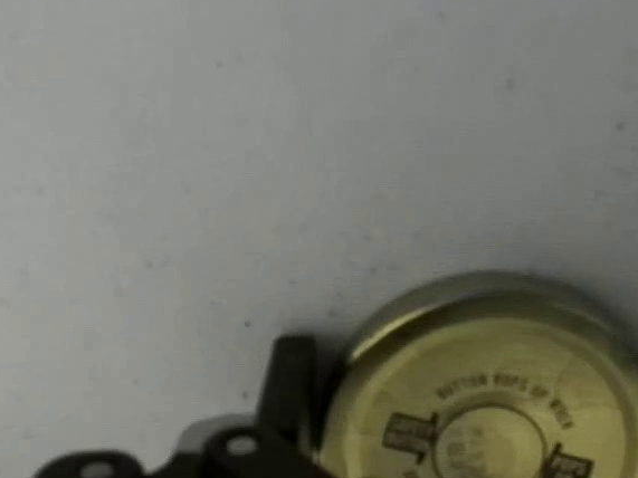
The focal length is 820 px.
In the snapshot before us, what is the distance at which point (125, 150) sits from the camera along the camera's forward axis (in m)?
0.154

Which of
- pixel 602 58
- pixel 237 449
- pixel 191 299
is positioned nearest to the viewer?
pixel 237 449

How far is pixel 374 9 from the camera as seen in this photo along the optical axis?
0.142 metres

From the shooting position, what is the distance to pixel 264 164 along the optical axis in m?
0.152

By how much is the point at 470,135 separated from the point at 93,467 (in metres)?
0.084

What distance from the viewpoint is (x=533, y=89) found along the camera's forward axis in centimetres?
14.3

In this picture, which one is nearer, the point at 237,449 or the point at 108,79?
the point at 237,449

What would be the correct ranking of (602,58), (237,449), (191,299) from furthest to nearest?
(191,299), (602,58), (237,449)

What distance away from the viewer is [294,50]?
145 millimetres

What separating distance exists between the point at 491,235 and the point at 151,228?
0.064 meters

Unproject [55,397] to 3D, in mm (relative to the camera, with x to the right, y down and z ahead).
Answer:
(-53, 32, 171)

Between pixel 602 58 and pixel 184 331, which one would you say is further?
pixel 184 331

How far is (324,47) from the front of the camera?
14.5 cm

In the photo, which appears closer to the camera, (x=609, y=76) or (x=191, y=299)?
(x=609, y=76)

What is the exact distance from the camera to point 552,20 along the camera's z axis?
0.140 m

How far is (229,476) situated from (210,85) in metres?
0.072

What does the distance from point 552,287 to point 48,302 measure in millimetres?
97

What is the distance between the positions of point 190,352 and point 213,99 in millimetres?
50

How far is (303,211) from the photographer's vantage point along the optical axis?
154 mm

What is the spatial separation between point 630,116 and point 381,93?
45mm

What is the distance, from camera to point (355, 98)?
147 mm

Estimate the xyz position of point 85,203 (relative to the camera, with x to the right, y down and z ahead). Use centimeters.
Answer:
(-4.3, -0.6, 15.8)

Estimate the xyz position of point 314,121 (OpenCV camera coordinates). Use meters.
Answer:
(-0.001, -0.021, 0.149)
